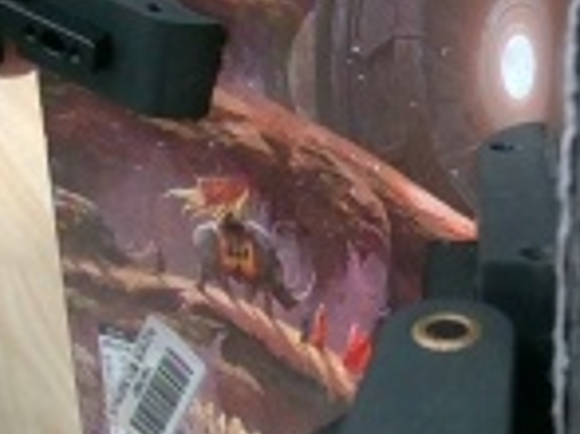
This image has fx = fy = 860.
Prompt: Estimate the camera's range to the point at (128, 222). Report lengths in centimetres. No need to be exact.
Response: 20 centimetres.

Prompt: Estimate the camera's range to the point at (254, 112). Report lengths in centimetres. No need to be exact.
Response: 17 centimetres.

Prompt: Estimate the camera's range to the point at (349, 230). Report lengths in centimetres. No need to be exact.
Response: 16 centimetres.

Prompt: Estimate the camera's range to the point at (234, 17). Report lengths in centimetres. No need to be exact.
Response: 16 centimetres.

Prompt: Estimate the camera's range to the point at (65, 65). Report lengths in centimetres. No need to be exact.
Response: 17 centimetres.

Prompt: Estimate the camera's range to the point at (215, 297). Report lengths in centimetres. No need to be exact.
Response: 20 centimetres.

